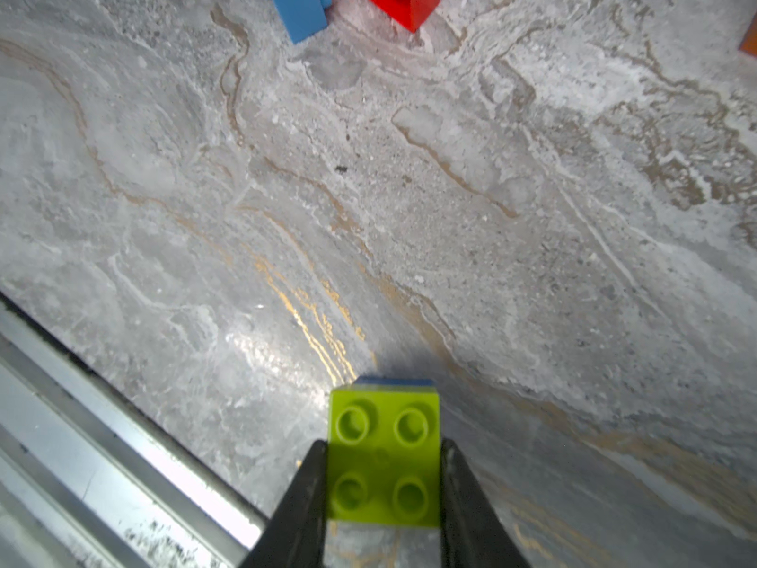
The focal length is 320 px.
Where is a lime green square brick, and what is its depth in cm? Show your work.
Position in the image: (382, 430)
Edges: (328, 454), (439, 457)
Span in pixels = √((439 - 328)² + (457 - 454)²) = 111 px
True span ≈ 3.1 cm
Distance = focal length × true span / span in pixels = 320 × 3.1 / 111 = 8.9 cm
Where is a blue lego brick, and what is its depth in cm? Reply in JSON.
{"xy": [303, 18], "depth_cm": 14.4}
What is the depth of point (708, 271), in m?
0.121
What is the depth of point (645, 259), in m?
0.124
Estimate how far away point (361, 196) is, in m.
0.141
